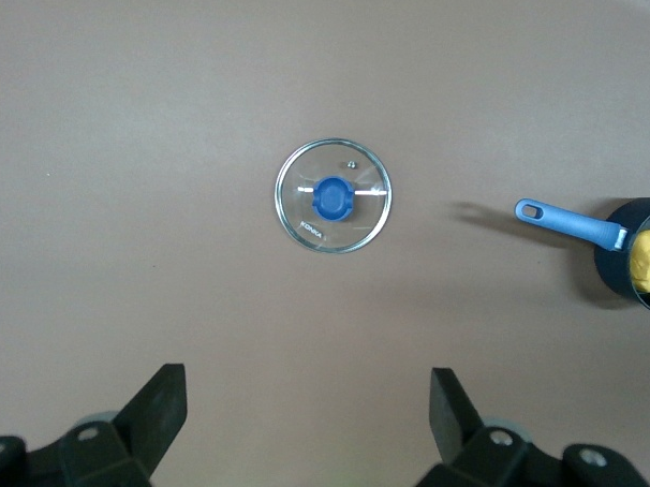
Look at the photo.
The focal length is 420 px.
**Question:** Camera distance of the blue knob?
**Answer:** The depth is 56.9 cm.

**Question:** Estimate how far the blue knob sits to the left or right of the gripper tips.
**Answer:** That's 0.7 cm to the right.

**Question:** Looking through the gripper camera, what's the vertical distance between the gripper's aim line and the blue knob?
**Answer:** Offset is 8.3 cm up.

